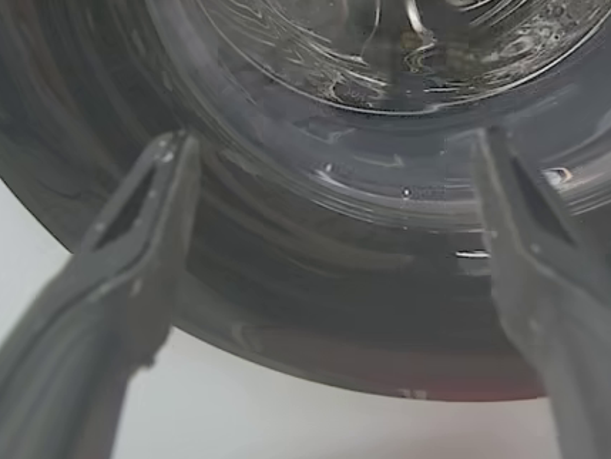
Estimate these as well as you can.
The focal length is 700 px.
### Depth to the surface at x=83, y=133, please. Answer in m.
0.346

### What's the range from the camera to the surface at x=170, y=452 (m)?
0.554

### Depth reading at the surface at x=410, y=200 (m)?
0.415

